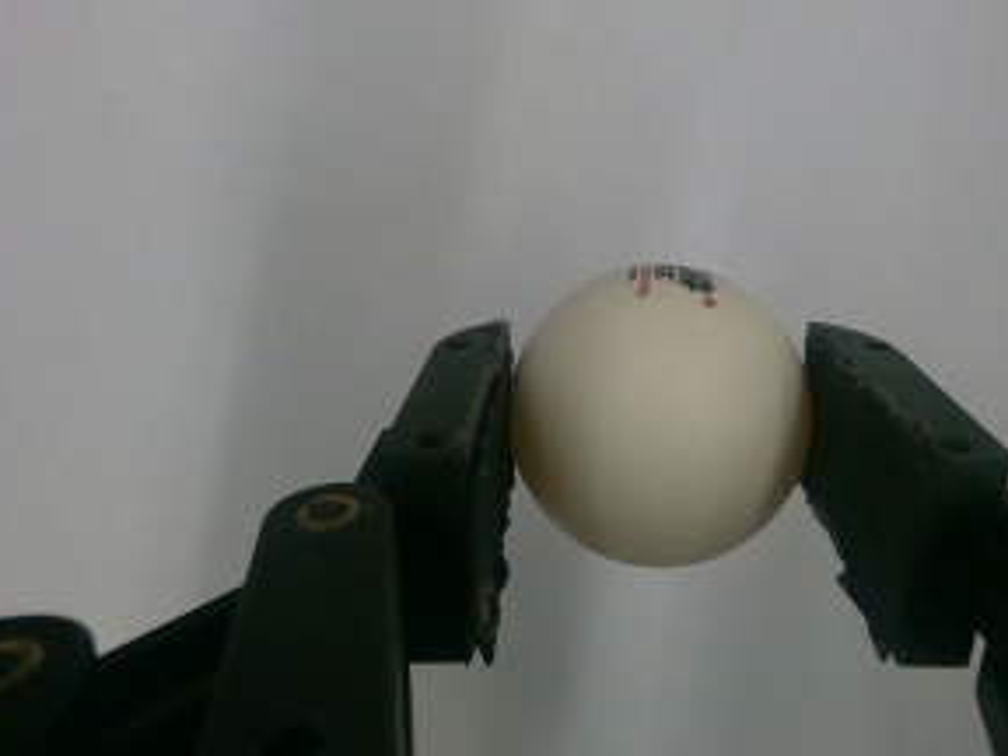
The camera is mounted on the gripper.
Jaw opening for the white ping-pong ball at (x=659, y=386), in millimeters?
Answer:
33 millimeters.
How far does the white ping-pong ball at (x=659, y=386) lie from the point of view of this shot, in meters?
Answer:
0.076 meters.
